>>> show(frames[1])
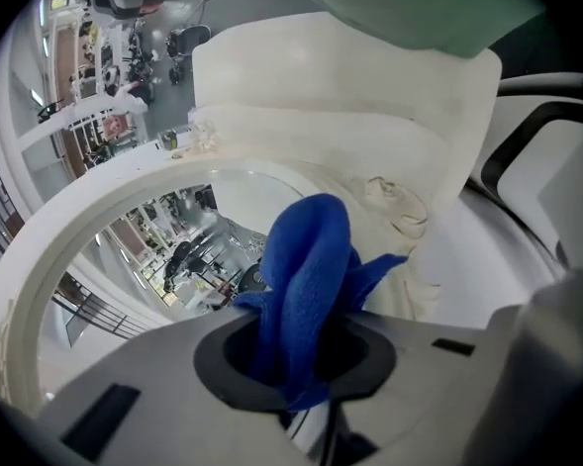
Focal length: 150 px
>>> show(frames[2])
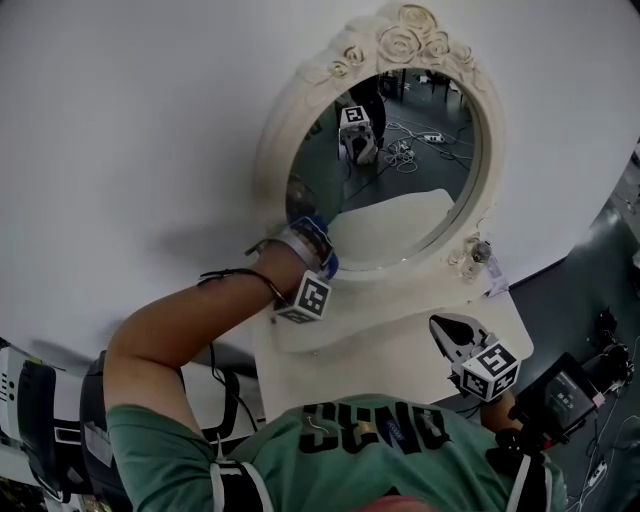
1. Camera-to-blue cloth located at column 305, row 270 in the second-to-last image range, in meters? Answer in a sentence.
The distance between the lens and the blue cloth located at column 305, row 270 in the second-to-last image is 0.085 m.
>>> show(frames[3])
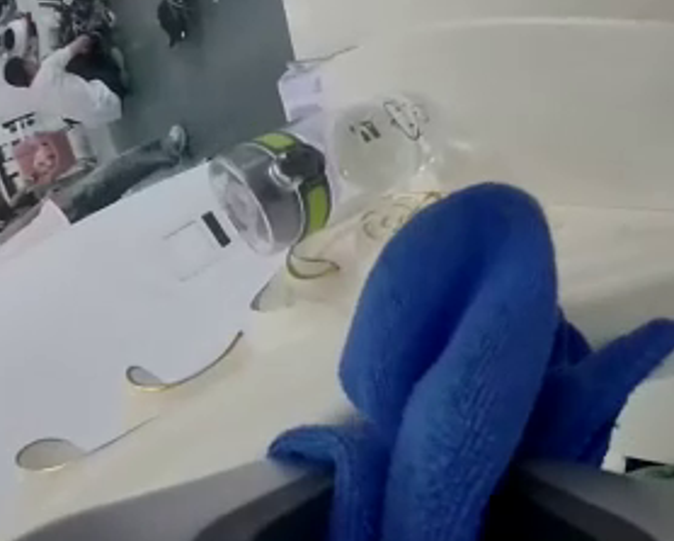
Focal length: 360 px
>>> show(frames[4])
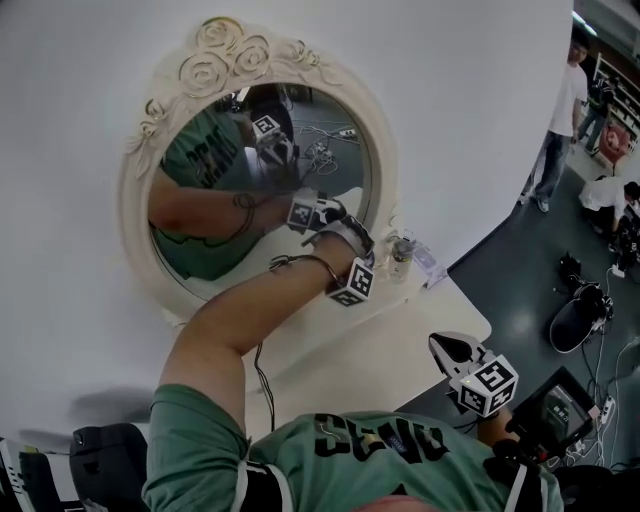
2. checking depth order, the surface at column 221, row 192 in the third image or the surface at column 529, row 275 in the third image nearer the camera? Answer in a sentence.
In the comparison between the surface at column 221, row 192 in the third image and the surface at column 529, row 275 in the third image, the closer to the camera is the surface at column 529, row 275 in the third image.
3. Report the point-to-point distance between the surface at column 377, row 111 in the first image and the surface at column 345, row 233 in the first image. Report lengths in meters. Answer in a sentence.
A straight line from the surface at column 377, row 111 in the first image to the surface at column 345, row 233 in the first image would be 0.298 m long.
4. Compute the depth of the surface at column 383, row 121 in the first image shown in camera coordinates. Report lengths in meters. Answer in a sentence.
The scene depth at the surface at column 383, row 121 in the first image shown is 0.222 m.
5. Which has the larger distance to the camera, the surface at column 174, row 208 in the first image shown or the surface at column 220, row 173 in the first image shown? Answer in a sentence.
Comparing how far the surface at column 174, row 208 in the first image shown and the surface at column 220, row 173 in the first image shown are from the camera, the farther is the surface at column 174, row 208 in the first image shown.
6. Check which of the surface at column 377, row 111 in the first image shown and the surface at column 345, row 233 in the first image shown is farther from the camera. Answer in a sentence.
Depth comparison of the surface at column 377, row 111 in the first image shown and the surface at column 345, row 233 in the first image shown: the farther is the surface at column 377, row 111 in the first image shown.
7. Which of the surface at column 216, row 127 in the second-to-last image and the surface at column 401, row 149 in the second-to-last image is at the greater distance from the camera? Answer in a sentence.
Out of the surface at column 216, row 127 in the second-to-last image and the surface at column 401, row 149 in the second-to-last image, the one further from the camera is the surface at column 216, row 127 in the second-to-last image.
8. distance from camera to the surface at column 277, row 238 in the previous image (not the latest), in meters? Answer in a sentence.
The camera is separated from the surface at column 277, row 238 in the previous image (not the latest) by 0.184 m.
